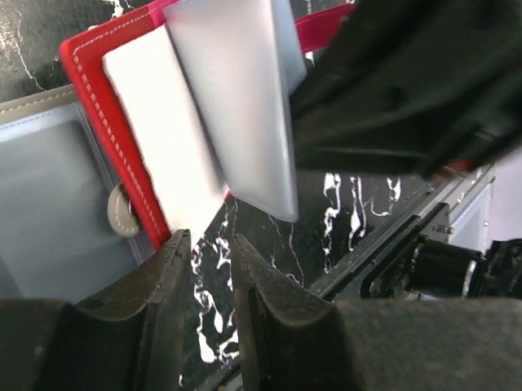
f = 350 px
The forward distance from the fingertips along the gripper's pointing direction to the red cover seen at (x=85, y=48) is 0.024 meters.
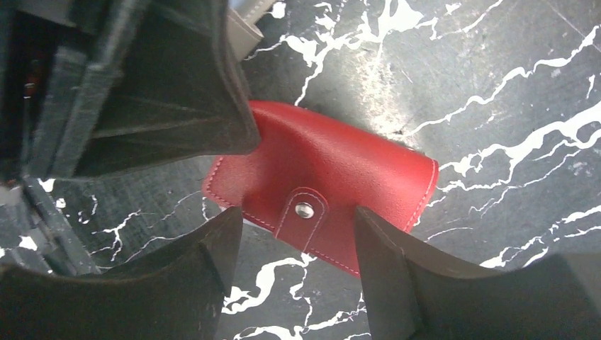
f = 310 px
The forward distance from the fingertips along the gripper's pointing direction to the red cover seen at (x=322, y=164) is 0.016 meters.
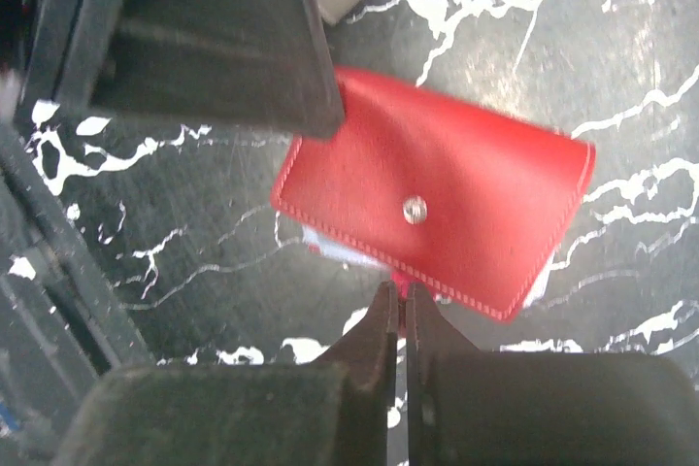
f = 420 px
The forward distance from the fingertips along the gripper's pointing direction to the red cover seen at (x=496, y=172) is 0.031 meters.
